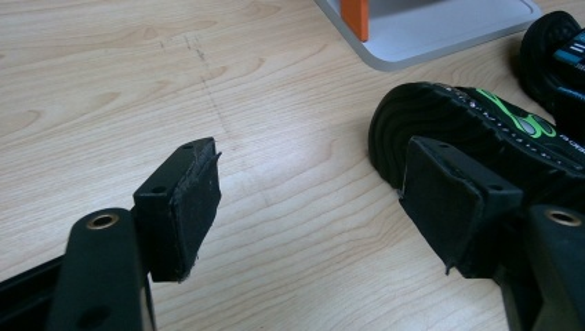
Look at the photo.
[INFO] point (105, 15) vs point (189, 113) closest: Point (189, 113).
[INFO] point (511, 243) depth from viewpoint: 7.1 cm.
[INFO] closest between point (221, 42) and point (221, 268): Point (221, 268).
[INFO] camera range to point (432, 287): 18.4 cm.
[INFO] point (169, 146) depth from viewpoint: 20.6 cm.
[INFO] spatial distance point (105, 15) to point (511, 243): 32.2 cm.
